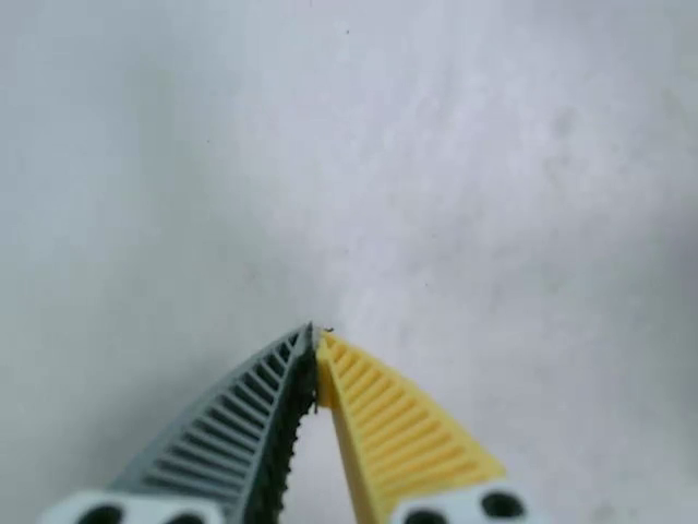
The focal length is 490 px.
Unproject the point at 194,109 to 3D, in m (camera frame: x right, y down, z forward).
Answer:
(-0.050, -0.050, 0.170)

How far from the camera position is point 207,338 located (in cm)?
15.8

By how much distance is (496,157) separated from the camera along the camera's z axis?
15.9 centimetres

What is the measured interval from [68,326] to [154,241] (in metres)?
0.039

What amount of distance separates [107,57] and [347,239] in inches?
4.24

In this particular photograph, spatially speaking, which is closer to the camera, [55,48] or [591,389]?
[591,389]

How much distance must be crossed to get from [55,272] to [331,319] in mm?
94

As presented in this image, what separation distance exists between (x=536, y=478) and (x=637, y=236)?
0.079 metres

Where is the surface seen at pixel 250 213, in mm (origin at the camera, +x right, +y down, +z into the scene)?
(-30, -14, 163)

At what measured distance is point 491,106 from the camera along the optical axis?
162 mm

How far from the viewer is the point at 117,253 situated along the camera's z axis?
0.165 meters

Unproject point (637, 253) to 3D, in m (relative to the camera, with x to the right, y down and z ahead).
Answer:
(0.091, 0.000, 0.152)

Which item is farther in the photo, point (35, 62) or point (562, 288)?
point (35, 62)

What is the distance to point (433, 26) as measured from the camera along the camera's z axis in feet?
0.550

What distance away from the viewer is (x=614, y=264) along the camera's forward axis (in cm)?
15.2

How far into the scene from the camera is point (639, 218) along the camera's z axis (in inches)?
6.04

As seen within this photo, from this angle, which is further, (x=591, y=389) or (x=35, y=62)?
(x=35, y=62)

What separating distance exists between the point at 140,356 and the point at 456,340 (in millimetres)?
100

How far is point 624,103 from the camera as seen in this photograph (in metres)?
0.159

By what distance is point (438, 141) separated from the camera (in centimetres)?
16.2

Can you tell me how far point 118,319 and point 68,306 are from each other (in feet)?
0.059
